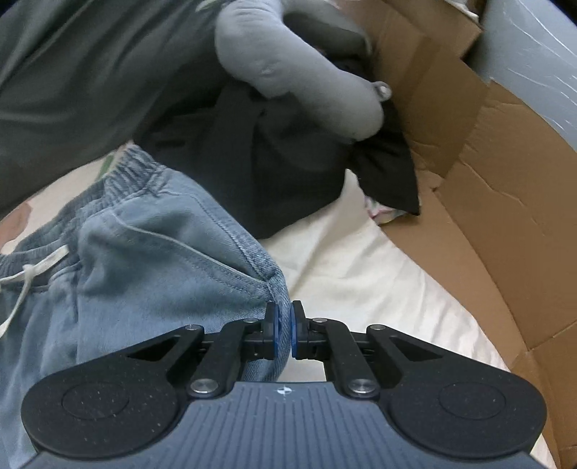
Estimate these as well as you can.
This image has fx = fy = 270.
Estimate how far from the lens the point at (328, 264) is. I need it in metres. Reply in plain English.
The point at (328, 264) is at a depth of 0.260 m.
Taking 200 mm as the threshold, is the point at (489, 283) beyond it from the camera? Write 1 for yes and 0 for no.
1
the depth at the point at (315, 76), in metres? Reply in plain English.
The estimated depth of the point at (315, 76) from the camera is 0.227 m.
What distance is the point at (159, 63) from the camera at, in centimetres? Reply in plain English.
The z-distance from the camera to the point at (159, 63) is 26.0 cm.
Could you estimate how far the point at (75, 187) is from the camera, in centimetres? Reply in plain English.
The point at (75, 187) has a depth from the camera of 30.6 cm.
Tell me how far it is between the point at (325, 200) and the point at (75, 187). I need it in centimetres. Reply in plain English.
The distance of the point at (325, 200) from the point at (75, 187) is about 36.0 cm.
